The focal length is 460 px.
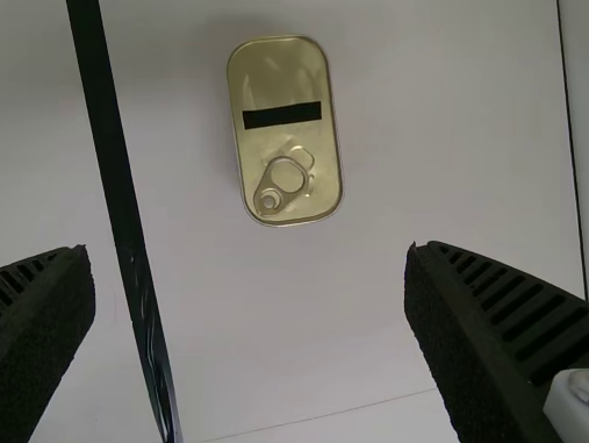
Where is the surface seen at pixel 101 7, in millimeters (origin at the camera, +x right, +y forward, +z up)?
(-116, 271, 129)

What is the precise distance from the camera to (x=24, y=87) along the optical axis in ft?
0.88

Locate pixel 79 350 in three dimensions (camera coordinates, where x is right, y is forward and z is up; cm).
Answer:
(-13.5, 28.1, -8.1)

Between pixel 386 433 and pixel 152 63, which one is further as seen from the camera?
pixel 386 433

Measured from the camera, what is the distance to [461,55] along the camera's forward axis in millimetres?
311

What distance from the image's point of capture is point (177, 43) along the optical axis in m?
0.28

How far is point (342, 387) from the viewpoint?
12.24 inches

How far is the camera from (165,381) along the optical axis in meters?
0.29

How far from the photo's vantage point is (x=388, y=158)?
307 mm

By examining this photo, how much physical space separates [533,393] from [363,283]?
24.3 centimetres

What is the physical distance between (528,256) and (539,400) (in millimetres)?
295

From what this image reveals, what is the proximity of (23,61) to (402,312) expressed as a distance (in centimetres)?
28.7

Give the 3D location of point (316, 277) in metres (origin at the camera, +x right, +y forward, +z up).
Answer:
(0.014, 0.303, -0.037)

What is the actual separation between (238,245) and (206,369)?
0.274 feet

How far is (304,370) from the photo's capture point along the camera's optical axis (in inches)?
12.04

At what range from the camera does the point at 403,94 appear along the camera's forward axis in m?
0.31

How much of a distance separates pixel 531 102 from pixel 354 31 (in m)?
0.14

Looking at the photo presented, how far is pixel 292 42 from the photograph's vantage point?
9.64 inches

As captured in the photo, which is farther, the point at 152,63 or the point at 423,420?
the point at 423,420

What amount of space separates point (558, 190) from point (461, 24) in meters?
0.14
